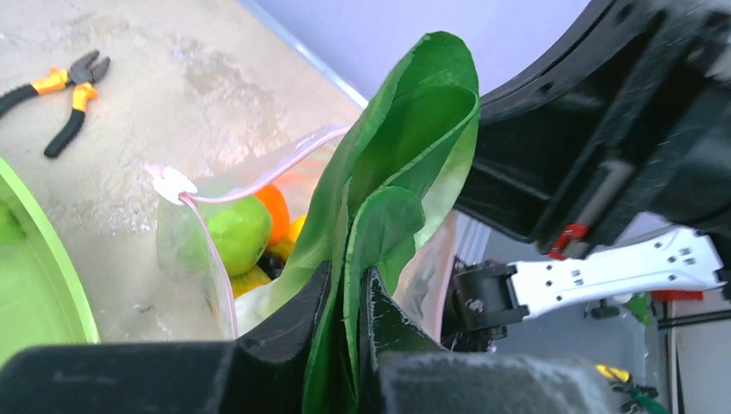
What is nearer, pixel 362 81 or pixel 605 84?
pixel 605 84

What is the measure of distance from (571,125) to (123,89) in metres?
0.489

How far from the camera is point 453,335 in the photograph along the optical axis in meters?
0.479

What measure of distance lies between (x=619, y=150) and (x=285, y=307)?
0.132 metres

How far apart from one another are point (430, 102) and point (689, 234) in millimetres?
388

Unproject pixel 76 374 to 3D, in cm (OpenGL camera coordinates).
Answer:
(-2.4, -1.4, -3.1)

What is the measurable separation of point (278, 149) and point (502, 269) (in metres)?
0.333

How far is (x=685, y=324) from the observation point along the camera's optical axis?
1.939 meters

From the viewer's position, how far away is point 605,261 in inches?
15.66

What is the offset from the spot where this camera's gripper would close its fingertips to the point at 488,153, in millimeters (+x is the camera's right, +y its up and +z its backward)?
(60, 49, -17)

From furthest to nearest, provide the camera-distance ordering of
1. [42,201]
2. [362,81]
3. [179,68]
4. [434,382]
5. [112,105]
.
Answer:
1. [362,81]
2. [179,68]
3. [112,105]
4. [42,201]
5. [434,382]

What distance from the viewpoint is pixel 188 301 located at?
15.43 inches

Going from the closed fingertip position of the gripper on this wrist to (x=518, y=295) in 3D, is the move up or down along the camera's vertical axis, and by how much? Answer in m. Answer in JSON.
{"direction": "down", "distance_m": 0.072}

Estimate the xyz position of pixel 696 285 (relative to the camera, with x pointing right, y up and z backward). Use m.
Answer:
(0.325, -0.076, -0.366)

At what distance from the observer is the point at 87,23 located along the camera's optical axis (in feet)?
1.473

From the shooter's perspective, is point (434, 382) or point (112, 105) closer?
point (434, 382)

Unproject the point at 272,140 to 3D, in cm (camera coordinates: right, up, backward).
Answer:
(-13.7, 9.6, -52.1)

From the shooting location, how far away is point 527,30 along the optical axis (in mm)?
507

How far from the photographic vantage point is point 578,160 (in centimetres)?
14.7

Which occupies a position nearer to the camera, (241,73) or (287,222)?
(287,222)

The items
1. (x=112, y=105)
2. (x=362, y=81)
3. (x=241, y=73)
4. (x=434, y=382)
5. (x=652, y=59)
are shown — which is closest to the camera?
(x=434, y=382)

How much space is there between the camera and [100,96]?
1.392 feet

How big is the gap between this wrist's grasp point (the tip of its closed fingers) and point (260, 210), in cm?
17.8

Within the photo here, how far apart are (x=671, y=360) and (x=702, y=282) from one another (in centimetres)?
235.2

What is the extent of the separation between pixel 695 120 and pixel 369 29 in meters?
0.559

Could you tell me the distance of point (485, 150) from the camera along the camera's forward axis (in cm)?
16.5

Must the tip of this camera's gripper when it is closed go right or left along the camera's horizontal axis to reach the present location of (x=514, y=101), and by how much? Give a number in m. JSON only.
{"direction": "right", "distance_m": 0.066}
